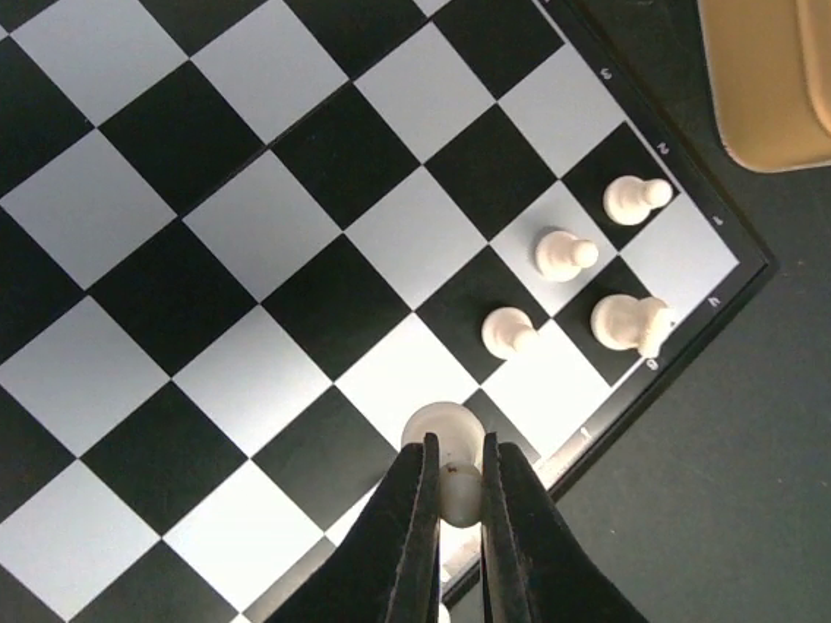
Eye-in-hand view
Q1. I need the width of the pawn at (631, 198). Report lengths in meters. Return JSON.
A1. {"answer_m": 0.014}

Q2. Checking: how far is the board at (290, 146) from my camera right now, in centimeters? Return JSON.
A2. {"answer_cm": 16.6}

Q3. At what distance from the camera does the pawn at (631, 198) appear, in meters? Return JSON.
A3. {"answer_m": 0.181}

